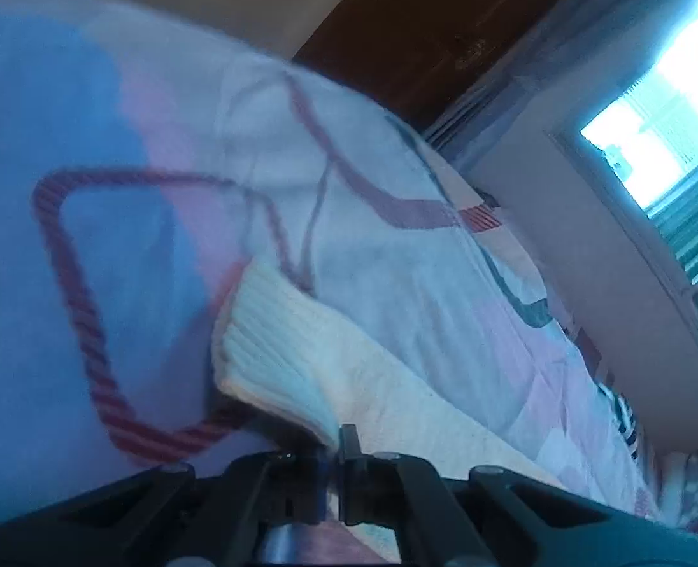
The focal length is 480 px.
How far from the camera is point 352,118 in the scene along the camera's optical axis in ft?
1.102

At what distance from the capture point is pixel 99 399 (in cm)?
10.1

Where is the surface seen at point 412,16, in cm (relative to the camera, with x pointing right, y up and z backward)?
(28.9, 120.2, -187.5)

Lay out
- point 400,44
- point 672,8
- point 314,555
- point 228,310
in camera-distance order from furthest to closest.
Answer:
1. point 400,44
2. point 672,8
3. point 228,310
4. point 314,555

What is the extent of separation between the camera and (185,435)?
11.3 cm

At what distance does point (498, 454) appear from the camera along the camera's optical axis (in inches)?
8.67

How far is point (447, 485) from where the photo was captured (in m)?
0.088

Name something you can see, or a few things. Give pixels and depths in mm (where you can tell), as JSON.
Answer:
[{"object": "cream sweater", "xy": [407, 405], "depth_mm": 187}, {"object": "striped garment", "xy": [621, 412]}]

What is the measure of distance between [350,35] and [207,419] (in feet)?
7.488

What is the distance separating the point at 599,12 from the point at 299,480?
6.285ft

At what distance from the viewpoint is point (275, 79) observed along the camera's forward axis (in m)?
0.276

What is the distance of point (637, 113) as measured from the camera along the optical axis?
1.662 metres

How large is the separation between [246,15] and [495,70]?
116.2 centimetres

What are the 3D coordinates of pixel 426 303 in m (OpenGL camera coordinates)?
(0.042, -0.010, -0.253)

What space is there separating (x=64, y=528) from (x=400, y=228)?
0.247 m

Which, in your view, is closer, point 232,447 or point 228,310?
point 232,447

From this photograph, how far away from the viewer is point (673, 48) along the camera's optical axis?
147.2cm

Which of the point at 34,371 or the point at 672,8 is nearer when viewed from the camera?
the point at 34,371
